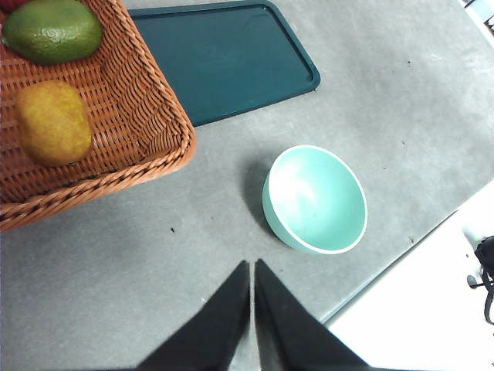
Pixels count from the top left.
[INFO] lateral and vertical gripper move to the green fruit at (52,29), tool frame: left by 7.0 inches, up by 3.6 inches
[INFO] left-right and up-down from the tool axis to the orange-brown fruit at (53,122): left by 6.2 inches, up by 0.8 inches
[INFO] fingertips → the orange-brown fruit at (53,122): 9.3 inches
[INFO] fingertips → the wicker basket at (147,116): 10.3 inches
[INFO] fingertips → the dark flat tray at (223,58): 15.3 inches
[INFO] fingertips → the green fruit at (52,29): 12.1 inches
